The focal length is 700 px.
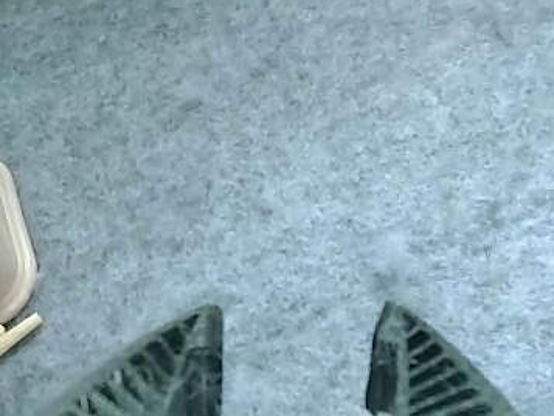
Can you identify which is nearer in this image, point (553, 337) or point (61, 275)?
point (553, 337)

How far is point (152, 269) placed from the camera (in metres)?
0.243

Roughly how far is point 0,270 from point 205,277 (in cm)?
6.7

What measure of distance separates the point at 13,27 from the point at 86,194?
97mm

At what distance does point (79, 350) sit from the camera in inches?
9.20

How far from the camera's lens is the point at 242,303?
0.764 ft

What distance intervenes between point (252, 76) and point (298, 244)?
75 mm

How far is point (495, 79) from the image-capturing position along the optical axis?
0.259 meters

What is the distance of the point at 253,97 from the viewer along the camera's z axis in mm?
270

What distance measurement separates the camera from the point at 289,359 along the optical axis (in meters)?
0.222

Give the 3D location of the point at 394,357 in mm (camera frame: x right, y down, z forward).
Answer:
(18, 23, 110)

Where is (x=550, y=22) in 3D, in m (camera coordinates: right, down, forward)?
(0.103, -0.070, 0.267)

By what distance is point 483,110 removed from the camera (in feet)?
0.832

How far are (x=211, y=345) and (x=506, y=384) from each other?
121mm

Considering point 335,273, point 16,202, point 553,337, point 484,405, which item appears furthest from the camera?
point 16,202

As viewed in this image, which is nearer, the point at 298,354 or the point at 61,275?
the point at 298,354

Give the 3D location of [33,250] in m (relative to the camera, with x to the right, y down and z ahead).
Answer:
(-0.088, 0.015, 0.251)

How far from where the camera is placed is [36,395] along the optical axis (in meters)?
0.229

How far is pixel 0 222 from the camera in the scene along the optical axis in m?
0.242

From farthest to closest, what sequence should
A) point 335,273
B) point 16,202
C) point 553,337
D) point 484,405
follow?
point 16,202, point 335,273, point 553,337, point 484,405

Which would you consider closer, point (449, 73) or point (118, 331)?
point (118, 331)

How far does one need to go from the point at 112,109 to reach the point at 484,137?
0.143 meters

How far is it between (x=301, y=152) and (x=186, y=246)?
5.4cm
